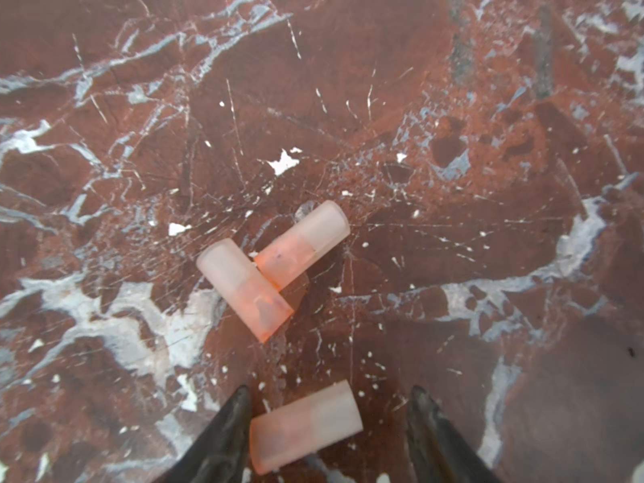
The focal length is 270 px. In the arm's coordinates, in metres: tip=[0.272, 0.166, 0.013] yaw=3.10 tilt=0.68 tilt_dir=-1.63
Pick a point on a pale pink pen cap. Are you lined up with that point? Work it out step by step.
Pale pink pen cap: pixel (305, 427)
Where the gripper would land if it went straight down: (322, 394)
Offset right in the image ≈ -0.007 m
Offset up in the image ≈ -0.009 m
Image right, in the arm's axes = (cos(yaw), sin(yaw)) = (cos(3.10), sin(3.10)) = (-0.999, 0.042)
Image up, in the arm's axes = (-sin(yaw), cos(yaw)) = (-0.042, -0.999)
Move = offset right × image right + offset up × image up = -0.007 × (-0.999, 0.042) + (-0.009) × (-0.042, -0.999) = (0.007, 0.009) m
New position = tip + move = (0.272, 0.166) + (0.007, 0.009) = (0.279, 0.175) m
Length of the move = √(0.007² + 0.009²) = 0.011 m
Lined up (within 0.02 m)? 0.011 < 0.02, so yes
